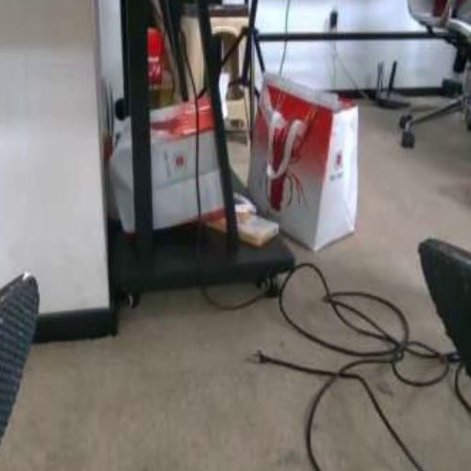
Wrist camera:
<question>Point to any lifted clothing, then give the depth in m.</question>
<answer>I can't spot any lifted clothing.</answer>
<question>Locate a smaller white-and-red paper bag with one point.</question>
<answer>(312, 162)</answer>
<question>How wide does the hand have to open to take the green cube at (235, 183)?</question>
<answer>I can't answer that: there isn't a green cube in the photo.</answer>
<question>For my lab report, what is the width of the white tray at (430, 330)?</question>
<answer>I can't see the white tray here.</answer>
